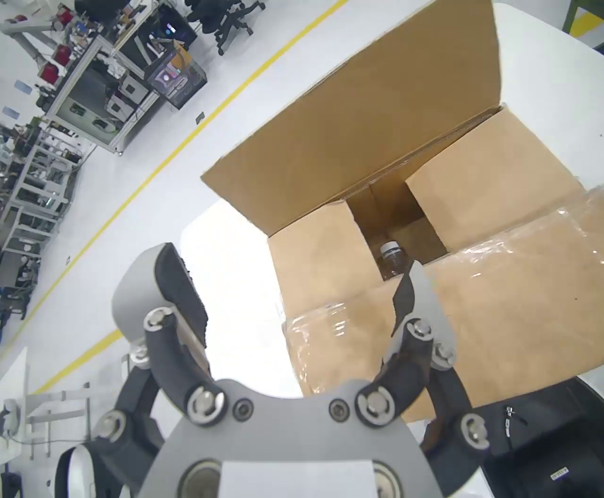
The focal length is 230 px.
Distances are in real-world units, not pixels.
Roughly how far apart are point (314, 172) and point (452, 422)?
0.236 meters

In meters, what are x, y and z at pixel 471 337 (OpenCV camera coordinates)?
(0.147, 0.071, 0.180)

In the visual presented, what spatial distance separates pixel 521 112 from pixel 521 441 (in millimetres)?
709

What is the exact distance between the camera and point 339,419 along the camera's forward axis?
0.195 ft

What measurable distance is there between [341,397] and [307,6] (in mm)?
2887

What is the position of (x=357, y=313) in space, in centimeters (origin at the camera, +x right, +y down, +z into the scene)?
(6.4, 6.2, 22.7)

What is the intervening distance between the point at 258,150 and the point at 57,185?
5441mm

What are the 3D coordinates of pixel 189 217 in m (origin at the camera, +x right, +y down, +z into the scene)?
(-0.843, -0.279, 1.802)

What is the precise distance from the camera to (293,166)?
242 millimetres

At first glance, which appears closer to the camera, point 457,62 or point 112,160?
point 457,62

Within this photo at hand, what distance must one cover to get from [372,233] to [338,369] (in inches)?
9.44

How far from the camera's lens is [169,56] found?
2.148 m

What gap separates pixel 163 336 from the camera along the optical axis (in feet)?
0.241

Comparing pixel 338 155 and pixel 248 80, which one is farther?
pixel 248 80

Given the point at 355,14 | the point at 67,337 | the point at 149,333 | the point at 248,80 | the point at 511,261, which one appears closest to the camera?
the point at 149,333

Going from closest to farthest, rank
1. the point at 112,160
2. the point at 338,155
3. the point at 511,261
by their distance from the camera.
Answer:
the point at 511,261, the point at 338,155, the point at 112,160

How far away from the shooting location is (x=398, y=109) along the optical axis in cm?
20.9

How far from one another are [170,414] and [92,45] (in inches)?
140.20

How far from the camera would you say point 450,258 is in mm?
198

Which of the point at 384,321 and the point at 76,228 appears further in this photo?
the point at 76,228

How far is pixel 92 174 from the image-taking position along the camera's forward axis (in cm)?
350.2

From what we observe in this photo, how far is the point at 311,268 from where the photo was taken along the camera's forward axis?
27.3cm

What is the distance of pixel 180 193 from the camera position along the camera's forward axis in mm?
1970
